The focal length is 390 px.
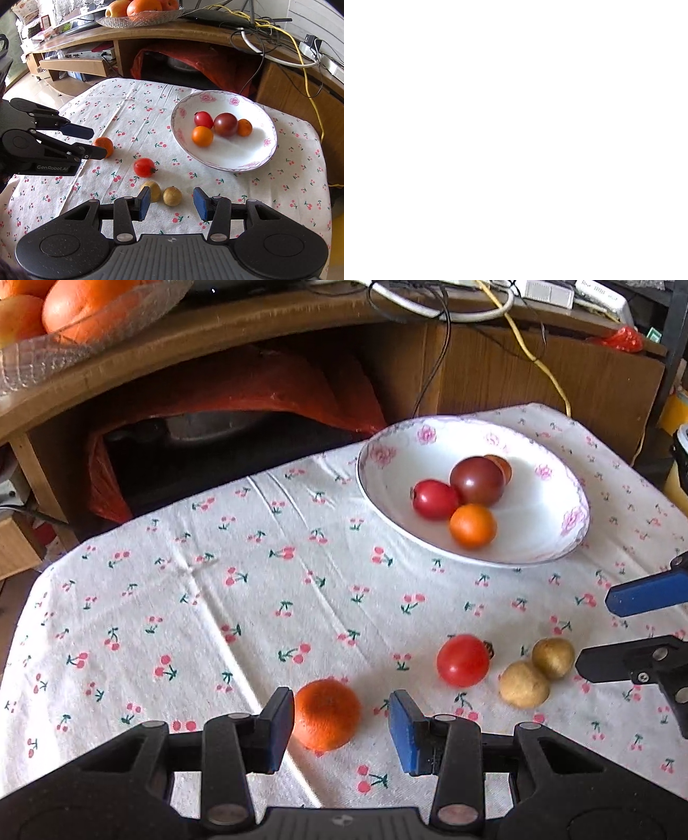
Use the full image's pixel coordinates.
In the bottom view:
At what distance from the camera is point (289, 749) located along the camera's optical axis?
17.7 cm

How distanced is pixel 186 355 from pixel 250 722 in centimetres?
27.8

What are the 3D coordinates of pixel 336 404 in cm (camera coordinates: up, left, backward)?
(19.2, 0.9, -45.8)

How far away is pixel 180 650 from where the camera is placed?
0.708 ft

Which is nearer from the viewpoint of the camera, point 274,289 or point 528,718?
point 528,718

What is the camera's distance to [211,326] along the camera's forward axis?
0.25 metres

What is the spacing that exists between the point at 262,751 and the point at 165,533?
22.8 cm

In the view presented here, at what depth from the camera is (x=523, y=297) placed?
0.42 m

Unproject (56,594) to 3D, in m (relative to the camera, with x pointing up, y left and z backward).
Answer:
(-0.019, 0.223, -0.244)

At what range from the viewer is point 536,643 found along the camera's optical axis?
0.727 feet

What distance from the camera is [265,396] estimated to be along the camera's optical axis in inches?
14.01

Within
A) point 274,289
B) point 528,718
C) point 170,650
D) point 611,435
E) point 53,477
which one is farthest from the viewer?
point 611,435

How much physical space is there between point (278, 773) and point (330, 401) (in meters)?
0.40

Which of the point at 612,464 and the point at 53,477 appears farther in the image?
the point at 612,464

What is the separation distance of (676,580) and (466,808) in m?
0.17

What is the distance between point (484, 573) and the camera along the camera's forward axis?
260 mm

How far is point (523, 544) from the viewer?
268mm
